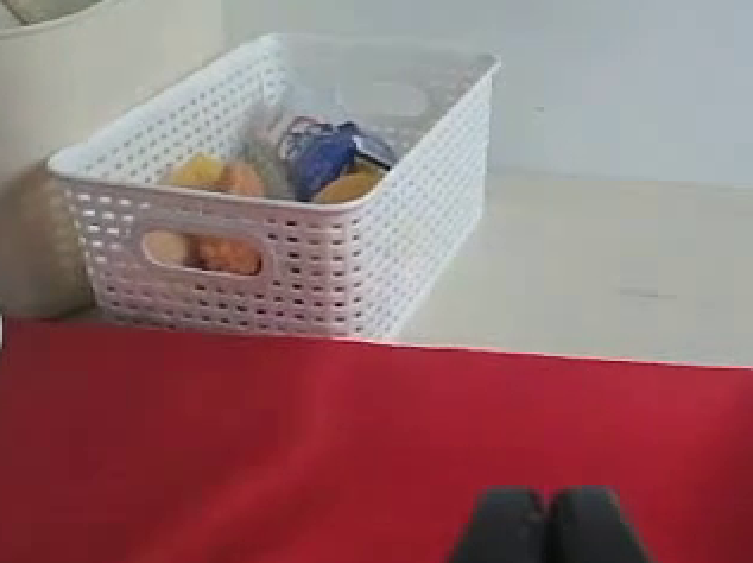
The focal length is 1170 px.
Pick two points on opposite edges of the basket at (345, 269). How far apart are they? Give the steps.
True span ~ 22.2 cm
Edges: (50, 167), (483, 200)
Span in pixels = sqrt((483 - 50)**2 + (200 - 167)**2) = 434 px
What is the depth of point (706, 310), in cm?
56.9
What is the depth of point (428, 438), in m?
0.45
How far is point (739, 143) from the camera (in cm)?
67.9
